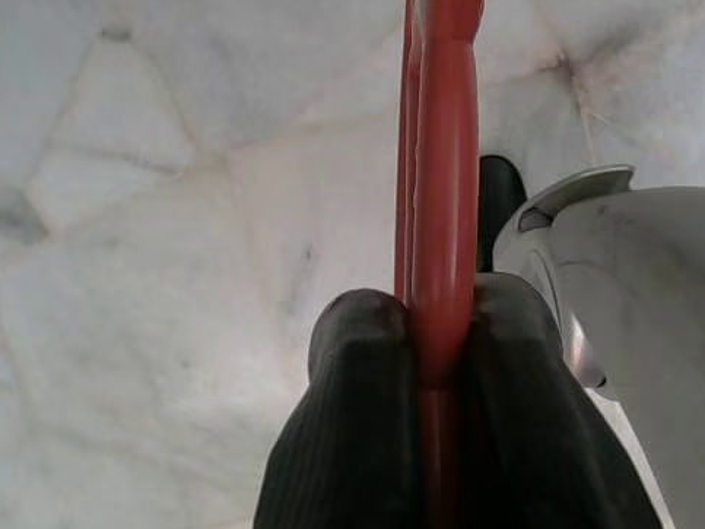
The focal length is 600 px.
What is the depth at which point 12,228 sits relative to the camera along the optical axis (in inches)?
27.36

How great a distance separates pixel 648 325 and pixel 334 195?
1.598 ft

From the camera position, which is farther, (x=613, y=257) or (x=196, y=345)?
(x=196, y=345)

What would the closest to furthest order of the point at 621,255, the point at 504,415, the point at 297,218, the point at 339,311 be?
the point at 504,415 → the point at 339,311 → the point at 621,255 → the point at 297,218

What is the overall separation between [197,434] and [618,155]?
21.81 inches

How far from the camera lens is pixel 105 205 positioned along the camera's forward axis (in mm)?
673

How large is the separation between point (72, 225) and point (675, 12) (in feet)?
2.188

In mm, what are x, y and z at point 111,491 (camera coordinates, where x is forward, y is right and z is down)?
(729, -290, 275)

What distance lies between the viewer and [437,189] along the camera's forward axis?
3.12 inches

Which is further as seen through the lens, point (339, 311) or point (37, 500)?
point (37, 500)

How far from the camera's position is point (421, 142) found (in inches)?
3.23

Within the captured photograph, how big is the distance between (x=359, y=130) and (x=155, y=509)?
0.507 m

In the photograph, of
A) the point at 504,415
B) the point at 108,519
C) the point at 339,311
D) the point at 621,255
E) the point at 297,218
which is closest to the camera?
the point at 504,415

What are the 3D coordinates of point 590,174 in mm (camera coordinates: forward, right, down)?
(287, 117, -44)

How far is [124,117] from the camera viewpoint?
2.136 ft

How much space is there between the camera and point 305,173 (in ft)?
2.075

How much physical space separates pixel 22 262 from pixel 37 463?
249 millimetres

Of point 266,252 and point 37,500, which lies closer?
point 266,252

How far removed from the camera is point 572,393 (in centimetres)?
6.6

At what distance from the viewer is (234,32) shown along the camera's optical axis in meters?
0.620

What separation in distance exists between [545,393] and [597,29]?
601mm

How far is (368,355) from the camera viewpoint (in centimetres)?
7.2

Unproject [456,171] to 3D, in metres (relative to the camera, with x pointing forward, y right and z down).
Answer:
(0.079, 0.014, -0.012)
